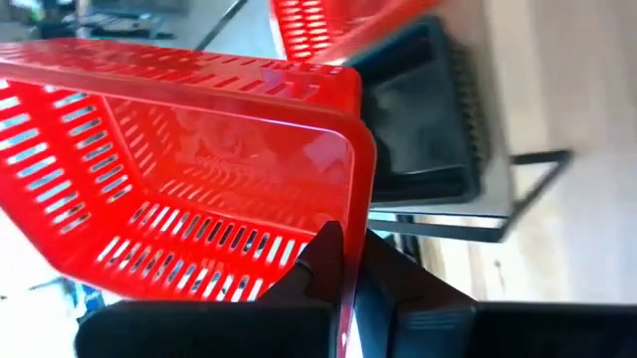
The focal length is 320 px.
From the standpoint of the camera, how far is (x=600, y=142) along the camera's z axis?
0.296m

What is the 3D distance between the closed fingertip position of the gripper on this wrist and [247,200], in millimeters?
76

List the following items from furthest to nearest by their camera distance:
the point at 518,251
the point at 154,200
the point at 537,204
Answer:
the point at 518,251 > the point at 537,204 > the point at 154,200

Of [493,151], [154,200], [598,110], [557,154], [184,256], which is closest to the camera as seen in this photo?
[184,256]

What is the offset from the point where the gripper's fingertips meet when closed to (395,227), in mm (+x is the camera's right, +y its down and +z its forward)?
(54, 19, 165)

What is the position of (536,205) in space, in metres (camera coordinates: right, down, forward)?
(0.237, 0.026, 0.350)

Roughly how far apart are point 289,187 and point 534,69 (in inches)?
12.04

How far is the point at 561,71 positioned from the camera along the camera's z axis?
0.305 m

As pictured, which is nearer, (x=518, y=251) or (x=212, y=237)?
(x=212, y=237)

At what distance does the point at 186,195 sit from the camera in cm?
17.8

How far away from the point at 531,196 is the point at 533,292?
0.197m

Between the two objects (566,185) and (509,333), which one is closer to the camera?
(509,333)

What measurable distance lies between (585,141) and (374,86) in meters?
0.211

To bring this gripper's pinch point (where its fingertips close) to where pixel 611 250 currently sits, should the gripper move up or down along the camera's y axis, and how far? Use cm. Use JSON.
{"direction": "down", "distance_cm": 4.7}

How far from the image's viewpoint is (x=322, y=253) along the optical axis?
0.260 feet

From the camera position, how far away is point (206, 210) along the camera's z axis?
0.577 feet

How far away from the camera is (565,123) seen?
0.313m

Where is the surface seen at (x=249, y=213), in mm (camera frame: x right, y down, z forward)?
(-37, 16, 169)

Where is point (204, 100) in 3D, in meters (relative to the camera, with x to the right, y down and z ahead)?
(-0.026, -0.018, 0.072)

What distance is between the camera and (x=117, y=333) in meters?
0.034

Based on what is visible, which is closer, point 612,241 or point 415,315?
point 415,315

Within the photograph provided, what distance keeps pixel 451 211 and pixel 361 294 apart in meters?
0.197

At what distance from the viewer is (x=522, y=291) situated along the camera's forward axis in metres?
0.386

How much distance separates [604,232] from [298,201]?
32.7 cm

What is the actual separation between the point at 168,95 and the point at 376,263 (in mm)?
61

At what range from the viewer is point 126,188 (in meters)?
0.176

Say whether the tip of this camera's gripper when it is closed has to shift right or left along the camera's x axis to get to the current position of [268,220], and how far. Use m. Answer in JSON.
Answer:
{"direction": "left", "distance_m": 0.037}
